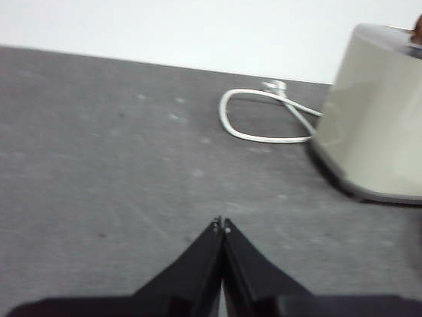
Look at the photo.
how far left-right is the toaster at [391, 126] relative to the hand
(Unit: centimetres) Answer in JSON. Count left as positive.

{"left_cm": -17.6}

